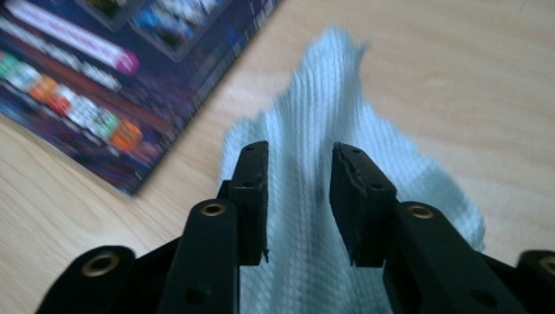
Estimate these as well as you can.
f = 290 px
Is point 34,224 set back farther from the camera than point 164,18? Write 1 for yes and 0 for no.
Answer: 0
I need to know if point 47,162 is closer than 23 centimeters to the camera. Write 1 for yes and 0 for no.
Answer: 1
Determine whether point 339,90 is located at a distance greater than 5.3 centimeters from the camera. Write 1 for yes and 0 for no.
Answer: 1
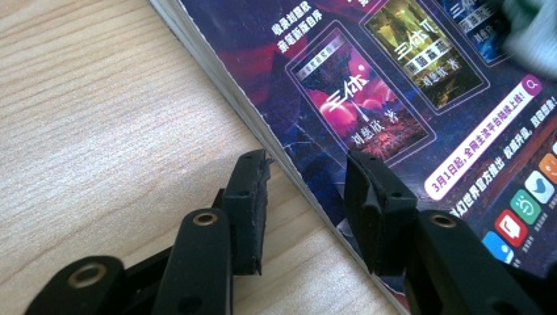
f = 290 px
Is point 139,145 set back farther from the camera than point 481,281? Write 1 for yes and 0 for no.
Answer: 1
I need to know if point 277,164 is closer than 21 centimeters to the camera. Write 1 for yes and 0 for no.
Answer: 1
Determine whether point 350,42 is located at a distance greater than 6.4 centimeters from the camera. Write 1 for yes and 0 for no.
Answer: 1
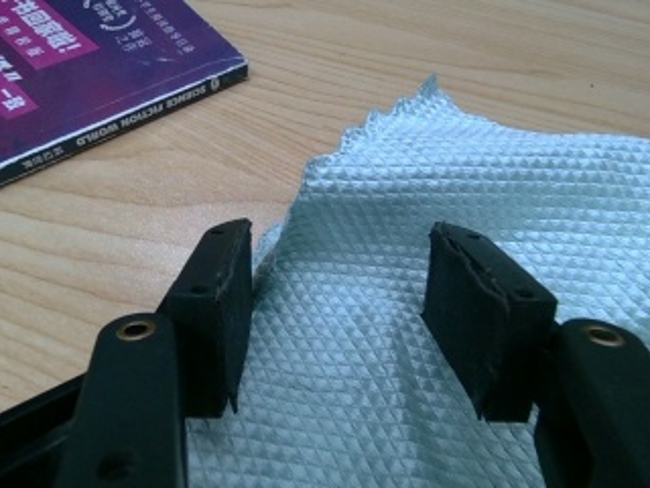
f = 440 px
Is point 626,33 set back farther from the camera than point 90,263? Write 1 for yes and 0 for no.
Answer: 1
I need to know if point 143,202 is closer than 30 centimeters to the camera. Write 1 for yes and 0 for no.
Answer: 1
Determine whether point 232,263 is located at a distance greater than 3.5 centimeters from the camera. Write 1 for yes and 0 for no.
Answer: 1
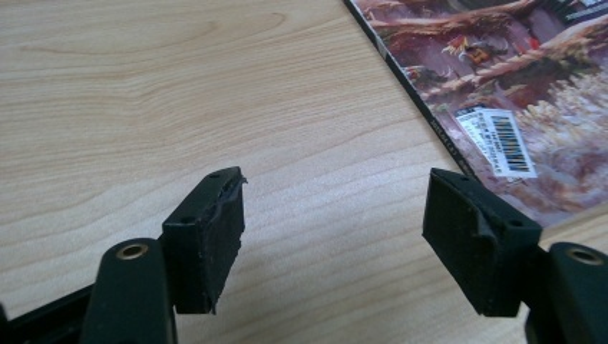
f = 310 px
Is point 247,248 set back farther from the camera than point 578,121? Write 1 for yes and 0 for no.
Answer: 0
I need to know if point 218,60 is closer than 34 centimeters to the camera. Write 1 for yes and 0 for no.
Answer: 1
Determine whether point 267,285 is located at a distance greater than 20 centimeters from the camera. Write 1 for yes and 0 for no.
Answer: 0
